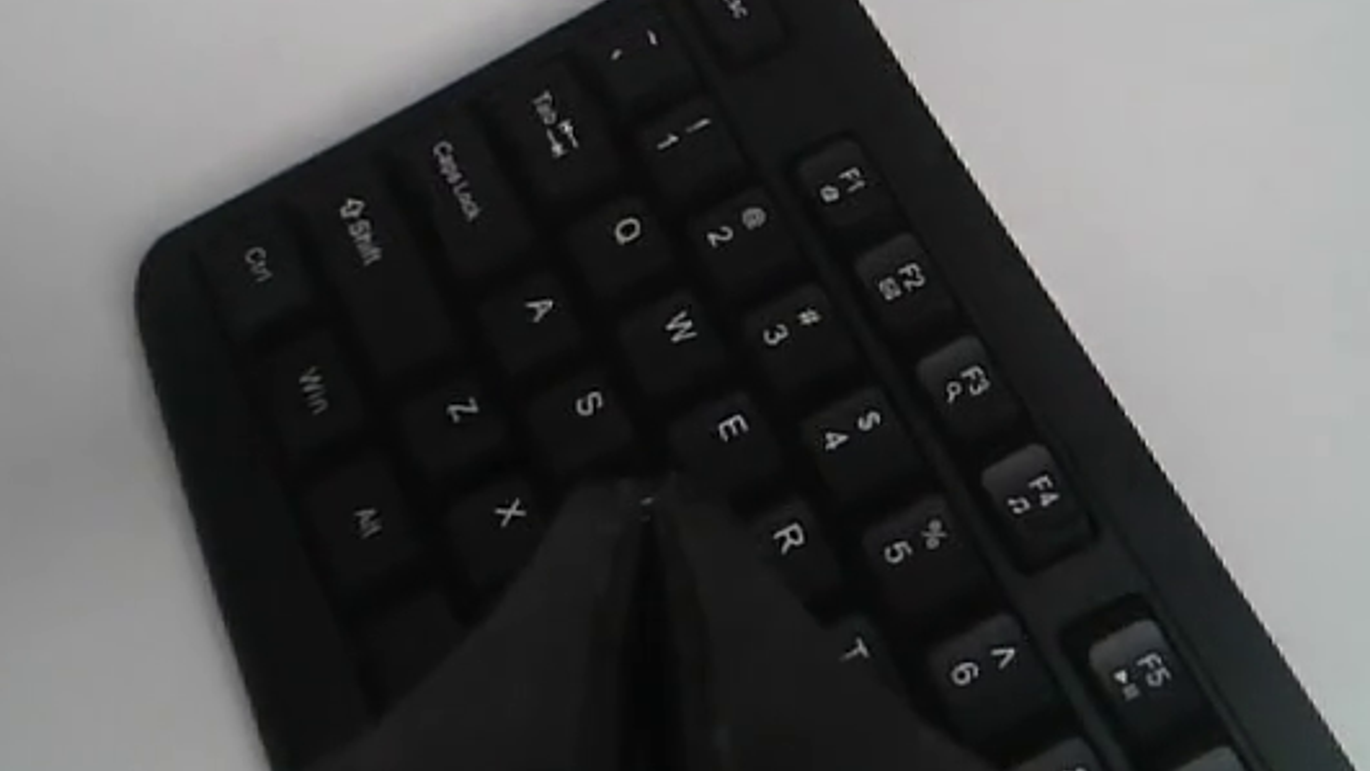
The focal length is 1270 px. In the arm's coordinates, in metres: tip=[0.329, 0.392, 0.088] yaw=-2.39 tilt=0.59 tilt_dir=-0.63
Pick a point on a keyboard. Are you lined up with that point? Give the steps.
Keyboard: pixel (685, 235)
Going straight down, the gripper lands at: (697, 609)
Gap right in the image ≈ -0.001 m
Gap up in the image ≈ 0.061 m
Image right, in the arm's axes = (cos(yaw), sin(yaw)) = (cos(-2.39), sin(-2.39)) = (-0.731, -0.683)
Image up, in the arm's axes = (-sin(yaw), cos(yaw)) = (0.683, -0.731)
Move = gap right * image right + gap up * image up = -0.001 * (-0.731, -0.683) + 0.061 * (0.683, -0.731) = (0.042, -0.044) m
Target = tip + move = (0.329, 0.392) + (0.042, -0.044) = (0.371, 0.348) m
Distance to move = sqrt(0.042^2 + (-0.044)^2) = 0.061 m
Lined up (within 0.02 m)? 0.061 >= 0.02, so no
